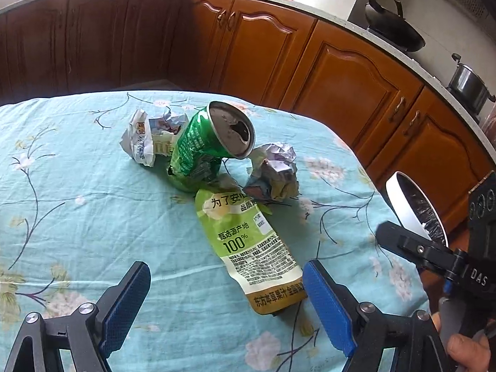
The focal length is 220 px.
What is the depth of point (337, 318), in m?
0.070
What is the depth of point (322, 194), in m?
0.268
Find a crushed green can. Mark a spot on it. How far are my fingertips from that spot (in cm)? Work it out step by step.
Where the fingertips would meet: at (226, 261), depth ≈ 13.1 cm
Crushed green can: at (220, 132), depth ≈ 15.7 cm
Ahead = object depth - fingertip depth = 15.7 - 13.1 = 2.6 cm
Right of the fingertips ≈ -0.5 cm
Down from the fingertips ≈ -8.9 cm
Distance = sqrt(ahead^2 + right^2 + down^2) = sqrt(2.6^2 + (-0.5)^2 + (-8.9)^2) = 9.3 cm
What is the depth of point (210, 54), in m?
0.989
